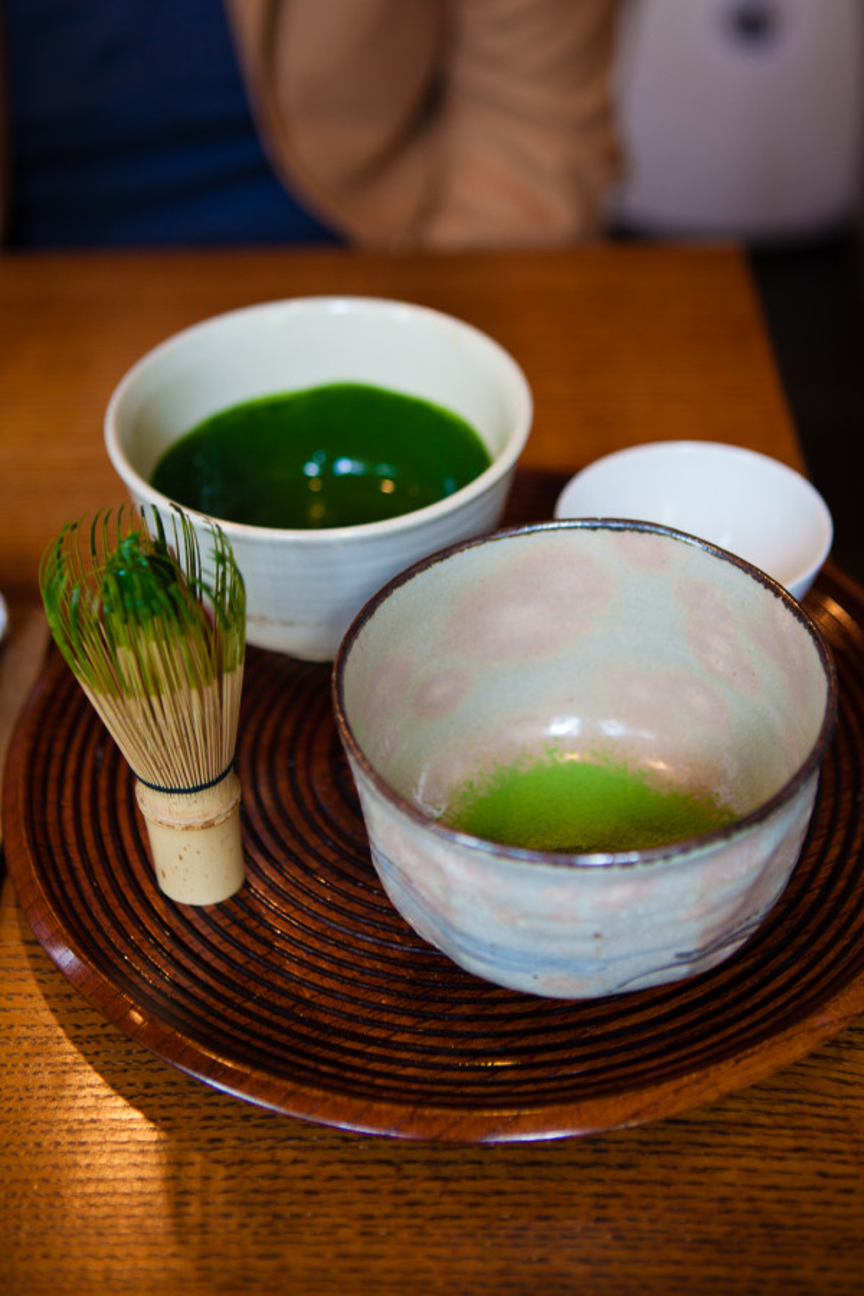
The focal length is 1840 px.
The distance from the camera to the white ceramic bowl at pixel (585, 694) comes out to 0.508 meters.
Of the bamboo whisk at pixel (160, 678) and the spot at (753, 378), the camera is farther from the spot at (753, 378).
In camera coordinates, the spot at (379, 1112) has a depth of 0.421 meters.
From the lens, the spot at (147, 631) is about 0.429 meters away.
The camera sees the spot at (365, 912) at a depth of 0.476 meters.
